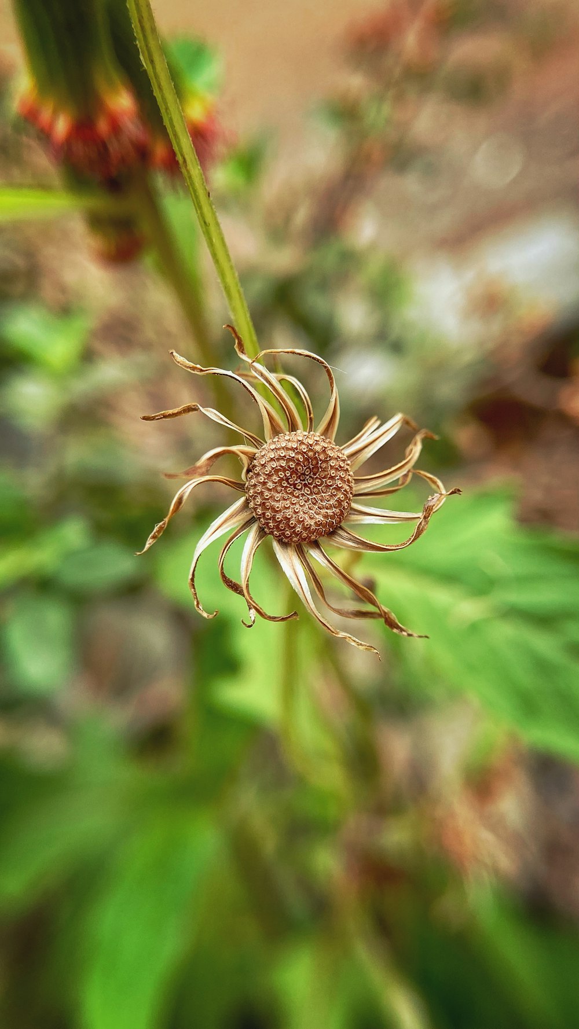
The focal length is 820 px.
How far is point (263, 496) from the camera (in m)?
0.079
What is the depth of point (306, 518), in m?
0.078
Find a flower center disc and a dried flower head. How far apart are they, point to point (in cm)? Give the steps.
Flower center disc: pixel (300, 487), depth: about 7.5 cm
Dried flower head: pixel (300, 489), depth: about 7.4 cm
Offset in the image plane: about 0.0 cm
Depth offset = 7.5 - 7.4 = 0.1 cm
Straight-line distance = sqrt(offset in the image plane^2 + depth offset^2) = sqrt(0.0^2 + 0.1^2) = 0.1 cm
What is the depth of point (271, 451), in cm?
8.0
